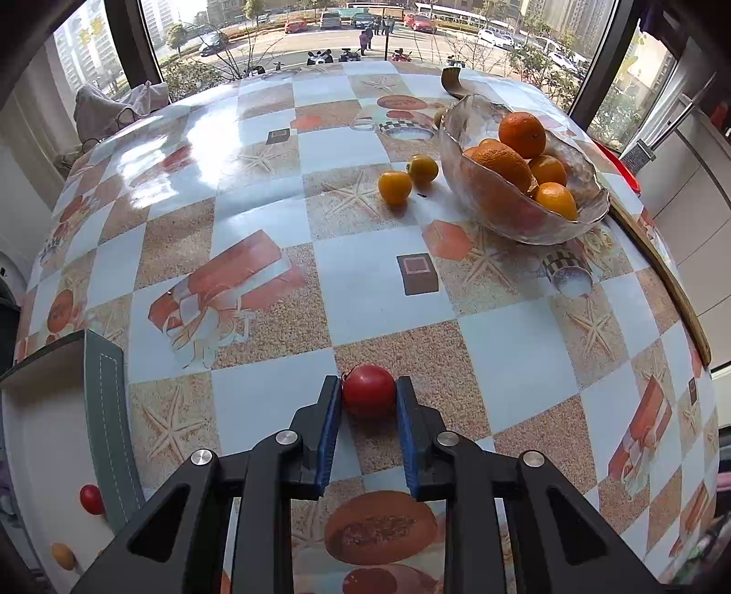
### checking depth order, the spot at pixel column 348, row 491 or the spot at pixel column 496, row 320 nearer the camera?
the spot at pixel column 348, row 491

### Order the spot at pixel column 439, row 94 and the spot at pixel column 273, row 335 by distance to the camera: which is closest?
the spot at pixel column 273, row 335

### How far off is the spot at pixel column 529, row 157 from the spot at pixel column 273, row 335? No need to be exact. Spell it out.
two hundred fifteen millimetres

